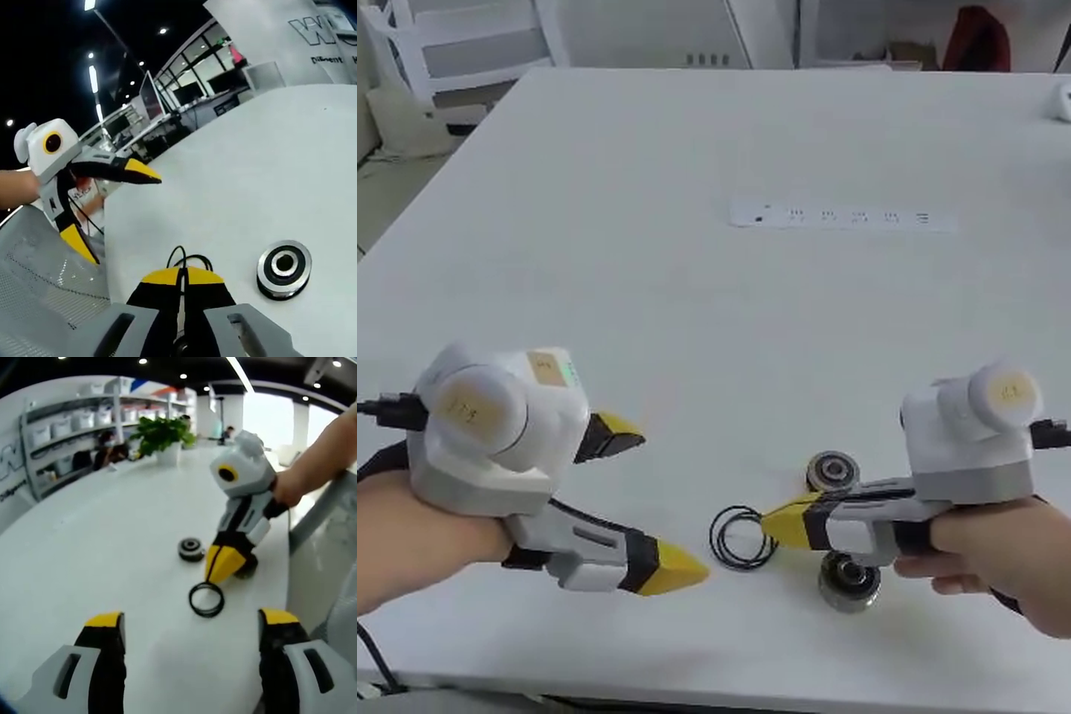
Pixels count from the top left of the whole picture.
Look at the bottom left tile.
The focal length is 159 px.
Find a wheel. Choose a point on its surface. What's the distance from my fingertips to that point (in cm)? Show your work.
Where the fingertips would meet: pixel (192, 613), depth: about 11.6 cm
Wheel: pixel (191, 549), depth: about 24.2 cm
Forward = object depth - fingertip depth = 24.2 - 11.6 = 12.6 cm
Right of the fingertips: about 0.1 cm
Down from the fingertips: about -4.4 cm
Total distance = sqrt(forward^2 + right^2 + down^2) = sqrt(12.6^2 + 0.1^2 + (-4.4)^2) = 13.3 cm
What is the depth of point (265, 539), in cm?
28.2
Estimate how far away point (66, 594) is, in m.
0.195
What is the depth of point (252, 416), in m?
3.551
